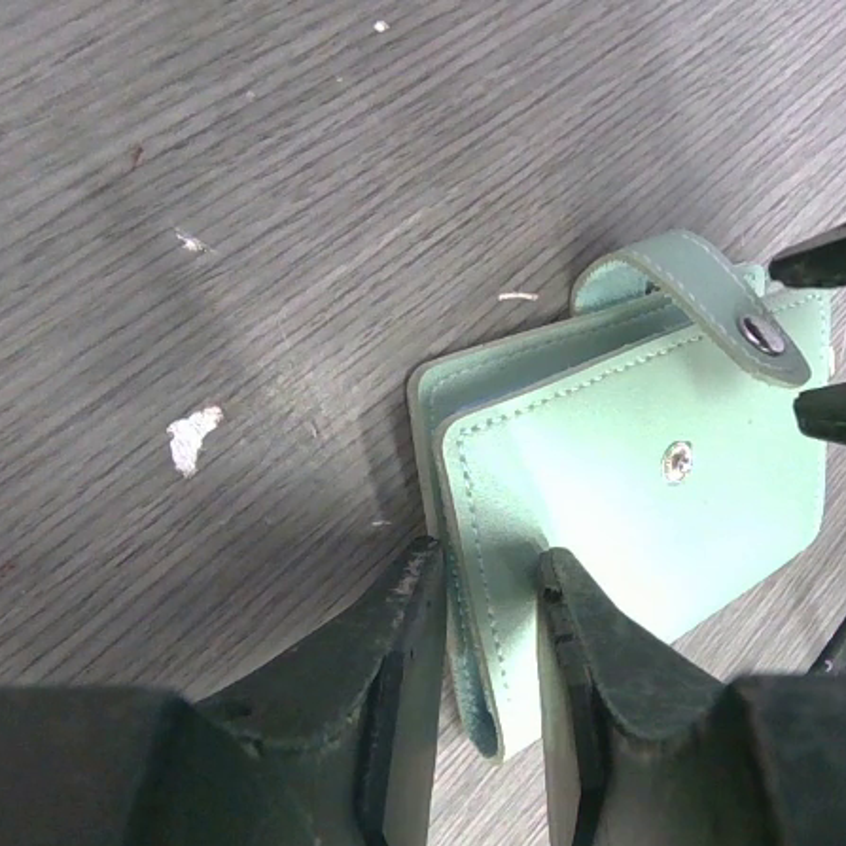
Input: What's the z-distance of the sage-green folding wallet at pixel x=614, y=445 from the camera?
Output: Roughly 6.1 inches
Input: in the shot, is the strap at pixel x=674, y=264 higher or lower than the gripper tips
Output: Higher
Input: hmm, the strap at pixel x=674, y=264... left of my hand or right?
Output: Right
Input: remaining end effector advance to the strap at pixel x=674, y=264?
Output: Roughly 1.6 inches
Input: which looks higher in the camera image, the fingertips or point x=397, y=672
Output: The fingertips
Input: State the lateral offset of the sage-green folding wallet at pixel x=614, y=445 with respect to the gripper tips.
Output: Right: 0.9 inches
